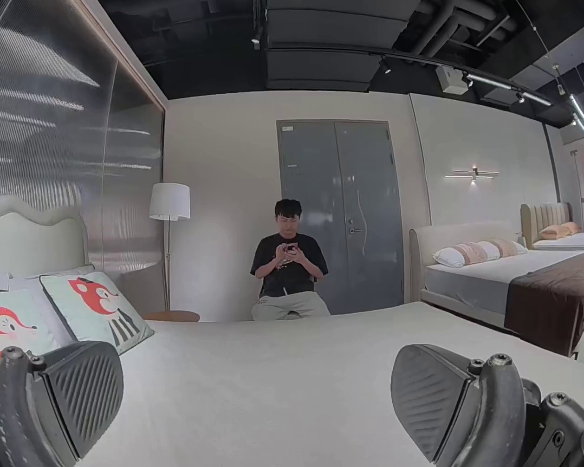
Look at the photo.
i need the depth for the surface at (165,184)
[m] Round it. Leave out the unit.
2.0

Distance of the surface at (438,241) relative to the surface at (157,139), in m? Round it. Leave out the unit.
3.5

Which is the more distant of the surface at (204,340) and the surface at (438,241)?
surface at (438,241)

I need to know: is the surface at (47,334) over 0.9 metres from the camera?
No

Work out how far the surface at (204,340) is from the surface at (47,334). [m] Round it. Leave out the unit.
0.7

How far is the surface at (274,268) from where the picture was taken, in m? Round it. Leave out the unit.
1.8

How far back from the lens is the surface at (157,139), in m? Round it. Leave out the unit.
2.7

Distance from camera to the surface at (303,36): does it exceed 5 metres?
No

